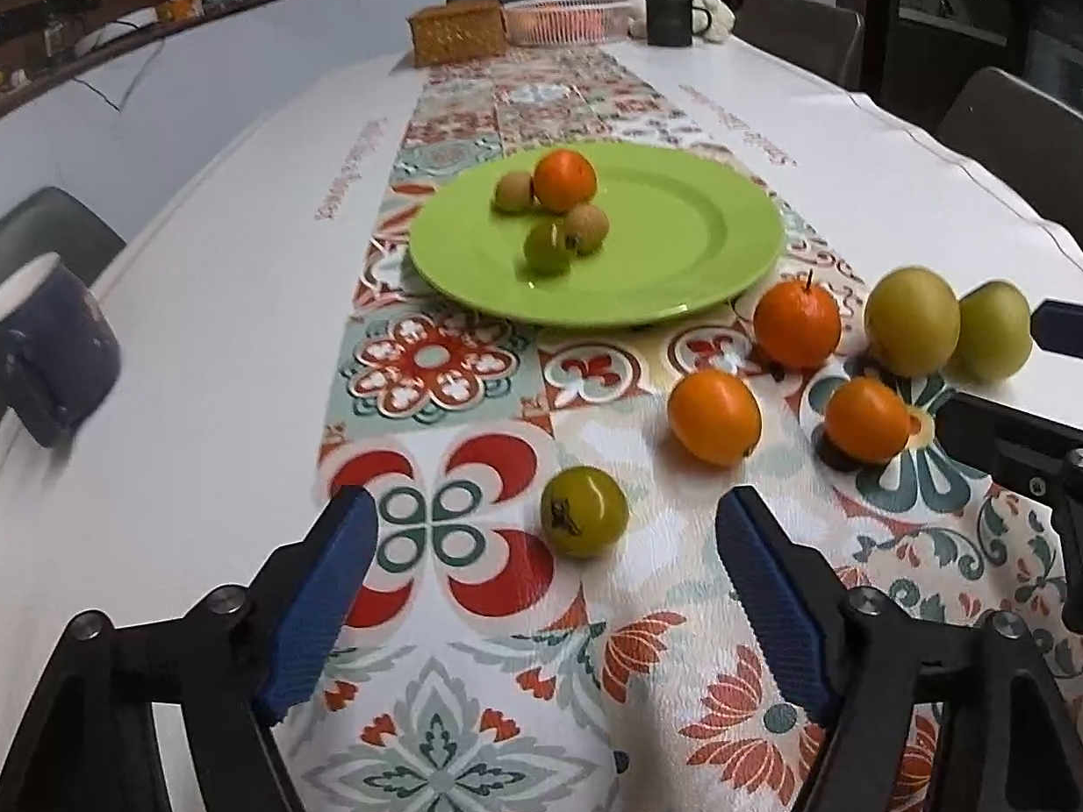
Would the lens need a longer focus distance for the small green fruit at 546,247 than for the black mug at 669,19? No
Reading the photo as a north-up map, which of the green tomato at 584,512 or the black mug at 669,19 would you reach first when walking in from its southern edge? The green tomato
